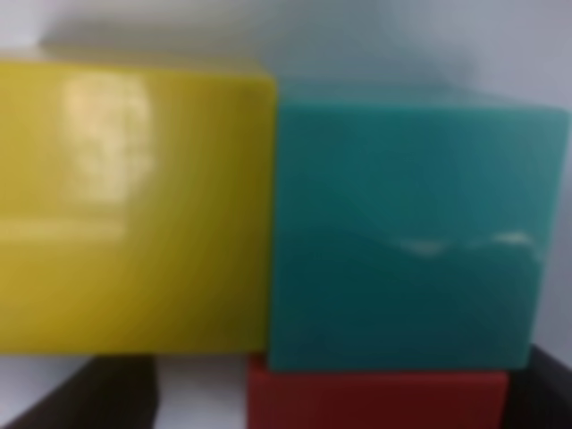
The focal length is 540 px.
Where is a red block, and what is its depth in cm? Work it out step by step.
Location: (376, 398)
Opposite edges: (248, 395), (505, 395)
Apparent size = 505 - 248 = 257 px
Physical size ≈ 4.4 cm
Depth = focal length × physical size / apparent size = 540 × 4.4 / 257 = 9.2 cm
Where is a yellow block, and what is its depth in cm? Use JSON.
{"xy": [135, 206], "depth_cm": 8.1}
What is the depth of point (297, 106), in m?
0.076
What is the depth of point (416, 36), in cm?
11.0
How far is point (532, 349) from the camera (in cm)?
11.2
